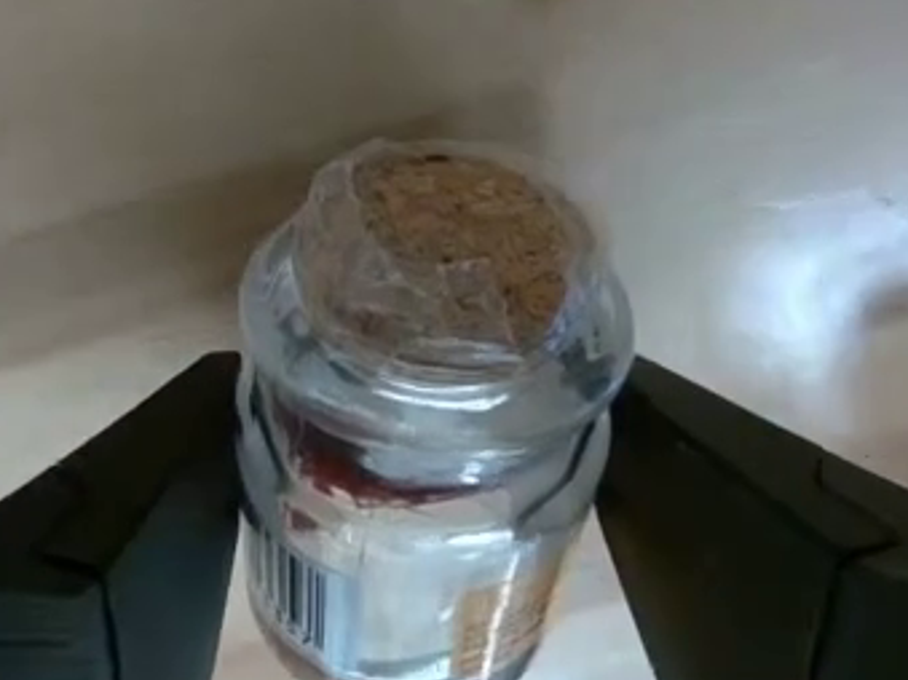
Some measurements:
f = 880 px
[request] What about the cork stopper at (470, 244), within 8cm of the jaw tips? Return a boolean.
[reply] True
